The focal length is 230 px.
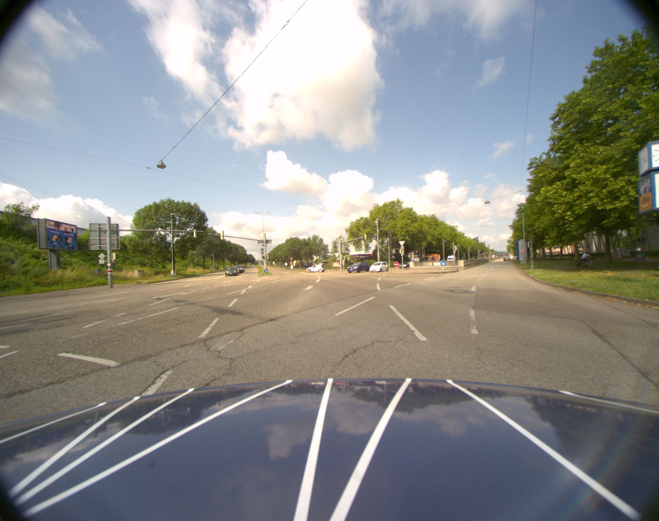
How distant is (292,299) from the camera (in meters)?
9.26

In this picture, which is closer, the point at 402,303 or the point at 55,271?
the point at 402,303

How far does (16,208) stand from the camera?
2564 centimetres

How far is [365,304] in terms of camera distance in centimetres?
843

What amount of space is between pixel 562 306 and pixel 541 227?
42627mm

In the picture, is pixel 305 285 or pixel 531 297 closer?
pixel 531 297

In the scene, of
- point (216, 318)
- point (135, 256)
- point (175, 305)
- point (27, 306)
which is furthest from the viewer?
point (135, 256)

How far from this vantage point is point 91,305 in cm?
1085

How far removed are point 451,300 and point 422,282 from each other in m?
8.34

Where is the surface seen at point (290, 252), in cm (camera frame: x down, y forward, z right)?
(-281, 6082, -1047)

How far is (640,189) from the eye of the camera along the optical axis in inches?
519

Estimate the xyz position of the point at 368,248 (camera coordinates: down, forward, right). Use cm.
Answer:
(-355, 5497, 900)

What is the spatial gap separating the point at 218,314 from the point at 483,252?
6230 centimetres

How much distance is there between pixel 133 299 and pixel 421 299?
48.0 ft

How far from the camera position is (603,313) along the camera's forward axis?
693cm

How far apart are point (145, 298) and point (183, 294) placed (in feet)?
5.67

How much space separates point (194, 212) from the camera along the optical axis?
37.9 meters

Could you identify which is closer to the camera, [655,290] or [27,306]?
[655,290]

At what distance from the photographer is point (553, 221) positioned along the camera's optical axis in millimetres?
27787

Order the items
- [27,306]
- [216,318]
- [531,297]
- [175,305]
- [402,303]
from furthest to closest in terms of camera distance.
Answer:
[27,306]
[531,297]
[175,305]
[402,303]
[216,318]

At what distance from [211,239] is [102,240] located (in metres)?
38.9

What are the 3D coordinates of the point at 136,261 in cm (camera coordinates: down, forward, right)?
(-20, 4010, -3369)

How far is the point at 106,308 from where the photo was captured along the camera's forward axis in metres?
9.39
